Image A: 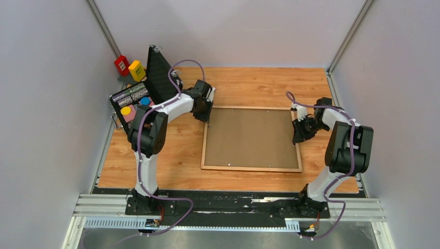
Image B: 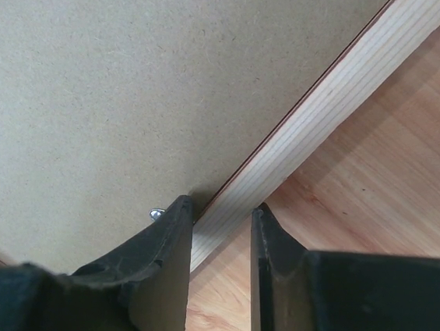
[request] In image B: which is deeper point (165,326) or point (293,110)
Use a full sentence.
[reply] When point (165,326) and point (293,110) are compared by camera distance, the farther is point (293,110).
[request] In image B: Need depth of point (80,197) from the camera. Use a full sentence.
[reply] Looking through the camera, point (80,197) is about 17.7 cm away.
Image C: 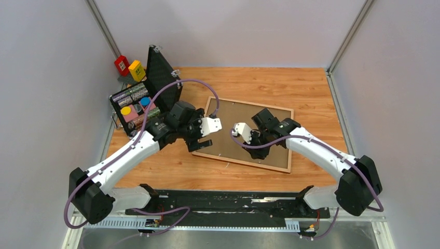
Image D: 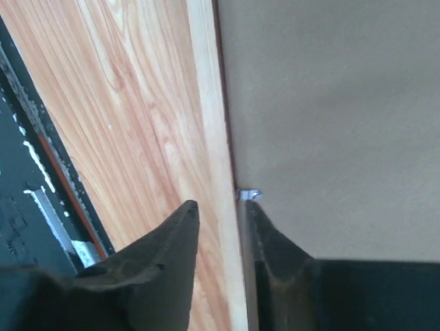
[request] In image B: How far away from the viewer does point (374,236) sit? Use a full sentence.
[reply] From where the picture was taken, point (374,236) is about 14.2 cm away.
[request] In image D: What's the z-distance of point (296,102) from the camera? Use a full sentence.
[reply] The camera is separated from point (296,102) by 21.4 cm.
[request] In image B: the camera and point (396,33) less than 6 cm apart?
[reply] No
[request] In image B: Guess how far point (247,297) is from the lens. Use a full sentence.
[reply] Point (247,297) appears at a camera distance of 17.9 cm.
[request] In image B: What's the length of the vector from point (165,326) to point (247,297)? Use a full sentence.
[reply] Point (247,297) lies at a distance from point (165,326) of about 9.7 cm.
